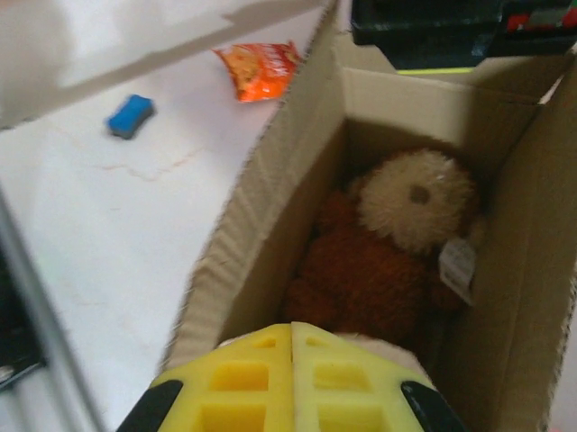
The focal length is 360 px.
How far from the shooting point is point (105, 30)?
1.803ft

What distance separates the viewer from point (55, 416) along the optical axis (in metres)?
0.306

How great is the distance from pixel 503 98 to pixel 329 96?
10.6cm

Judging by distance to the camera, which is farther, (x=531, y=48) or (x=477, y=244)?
(x=477, y=244)

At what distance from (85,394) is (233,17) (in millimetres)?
659

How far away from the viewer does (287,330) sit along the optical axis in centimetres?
8.7

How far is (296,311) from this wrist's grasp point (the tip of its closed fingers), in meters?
0.179

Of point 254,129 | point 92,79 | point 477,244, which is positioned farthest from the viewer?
point 92,79

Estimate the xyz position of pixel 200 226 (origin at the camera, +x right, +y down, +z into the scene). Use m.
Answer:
(-0.101, 0.012, 0.416)

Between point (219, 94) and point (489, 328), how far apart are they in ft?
1.581

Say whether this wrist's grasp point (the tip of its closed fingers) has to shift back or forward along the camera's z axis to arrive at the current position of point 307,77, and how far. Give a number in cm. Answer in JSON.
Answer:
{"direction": "forward", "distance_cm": 10.2}

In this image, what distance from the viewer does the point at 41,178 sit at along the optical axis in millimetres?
447

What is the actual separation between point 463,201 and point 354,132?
0.325ft

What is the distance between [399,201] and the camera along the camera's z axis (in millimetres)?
258

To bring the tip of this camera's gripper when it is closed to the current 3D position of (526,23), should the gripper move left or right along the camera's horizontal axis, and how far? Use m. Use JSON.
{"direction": "right", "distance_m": 0.070}

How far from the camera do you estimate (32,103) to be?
1.814 feet

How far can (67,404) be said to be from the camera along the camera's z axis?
0.311 metres

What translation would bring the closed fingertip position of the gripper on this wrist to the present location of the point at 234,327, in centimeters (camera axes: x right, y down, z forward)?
(-3.0, 2.7, 9.9)

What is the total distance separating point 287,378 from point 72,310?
37.0 cm

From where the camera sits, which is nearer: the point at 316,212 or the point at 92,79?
the point at 316,212

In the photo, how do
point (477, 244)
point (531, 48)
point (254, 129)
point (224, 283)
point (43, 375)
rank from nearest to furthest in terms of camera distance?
point (531, 48), point (224, 283), point (477, 244), point (43, 375), point (254, 129)

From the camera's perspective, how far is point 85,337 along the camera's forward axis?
343mm

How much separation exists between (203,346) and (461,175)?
21.3cm

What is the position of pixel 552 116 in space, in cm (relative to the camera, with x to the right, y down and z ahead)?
(14.4, -5.4, 19.0)

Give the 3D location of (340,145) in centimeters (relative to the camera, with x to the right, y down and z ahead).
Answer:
(4.3, -5.7, 28.8)

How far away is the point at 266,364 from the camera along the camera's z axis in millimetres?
72

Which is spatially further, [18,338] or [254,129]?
[254,129]
